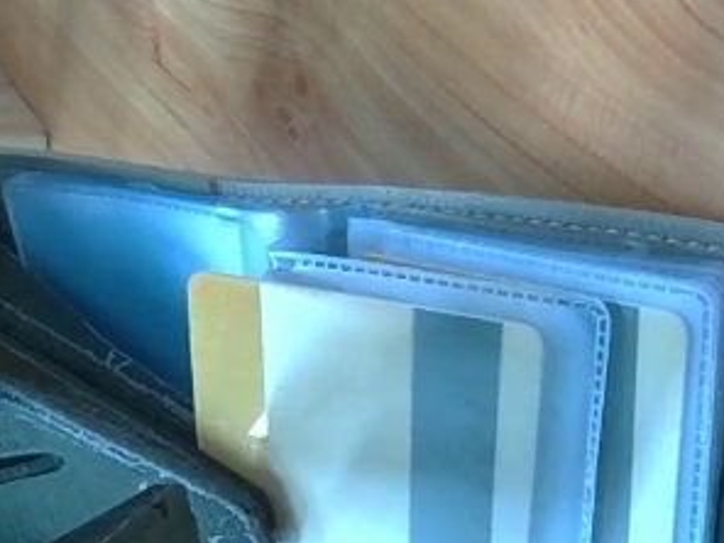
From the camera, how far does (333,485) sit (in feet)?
0.521

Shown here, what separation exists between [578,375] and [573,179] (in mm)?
42

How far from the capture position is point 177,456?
0.533 ft

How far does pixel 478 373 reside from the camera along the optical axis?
0.143 m

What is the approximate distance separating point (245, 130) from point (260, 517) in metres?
0.125

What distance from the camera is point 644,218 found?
0.150 meters

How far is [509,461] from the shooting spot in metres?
0.145

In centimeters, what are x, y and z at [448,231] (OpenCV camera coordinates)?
(1.3, -0.6, 15.2)

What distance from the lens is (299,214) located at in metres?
0.164

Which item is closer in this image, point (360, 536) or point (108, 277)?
point (360, 536)

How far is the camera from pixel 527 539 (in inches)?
5.79

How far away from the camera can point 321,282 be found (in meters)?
0.155

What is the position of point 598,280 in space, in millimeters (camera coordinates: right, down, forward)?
(31, 1, 137)

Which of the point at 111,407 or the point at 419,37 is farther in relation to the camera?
the point at 419,37

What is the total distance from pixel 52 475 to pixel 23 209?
0.052 metres

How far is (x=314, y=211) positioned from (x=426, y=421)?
3.8 centimetres

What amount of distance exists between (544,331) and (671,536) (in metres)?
0.034

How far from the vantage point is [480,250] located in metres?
0.148

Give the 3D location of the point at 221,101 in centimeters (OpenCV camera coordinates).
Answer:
(-3.4, -4.1, 27.2)

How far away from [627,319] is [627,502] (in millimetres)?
26
